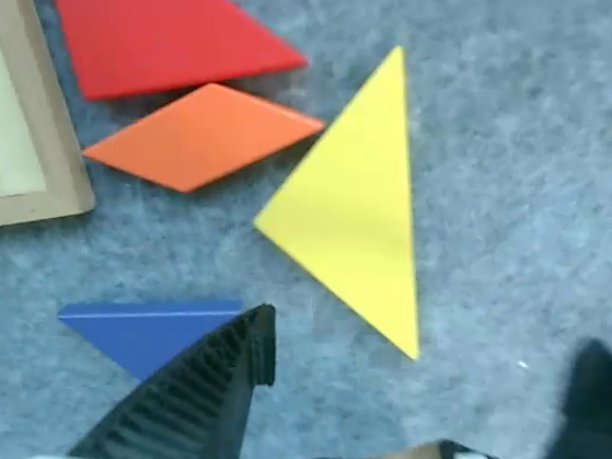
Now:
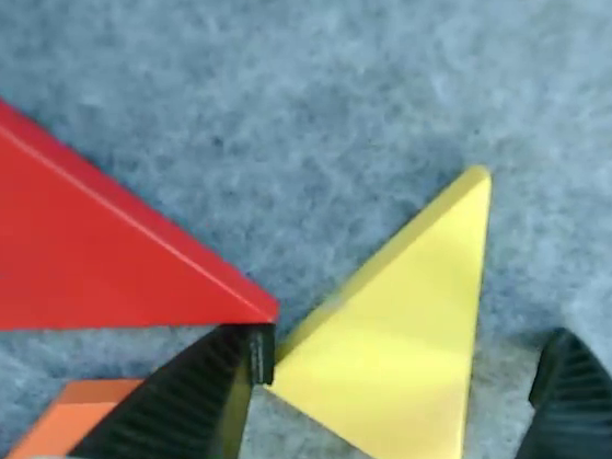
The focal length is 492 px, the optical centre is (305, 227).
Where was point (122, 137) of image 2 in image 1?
out of view
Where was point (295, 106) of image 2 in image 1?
out of view
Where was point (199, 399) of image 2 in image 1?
on the gripper
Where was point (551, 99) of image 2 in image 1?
out of view
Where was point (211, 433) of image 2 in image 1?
on the gripper
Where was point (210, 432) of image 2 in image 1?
on the gripper
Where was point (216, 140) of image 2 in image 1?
out of view
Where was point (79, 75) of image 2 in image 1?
out of view
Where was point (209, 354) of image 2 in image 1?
on the gripper
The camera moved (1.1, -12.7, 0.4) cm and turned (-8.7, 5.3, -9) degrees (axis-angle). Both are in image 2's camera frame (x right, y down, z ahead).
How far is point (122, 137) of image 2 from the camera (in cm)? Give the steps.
In image 1: out of view, so can't triangulate
Estimated depth ≈ 10.0 cm
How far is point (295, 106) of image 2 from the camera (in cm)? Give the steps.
In image 1: out of view, so can't triangulate
Estimated depth ≈ 9.7 cm
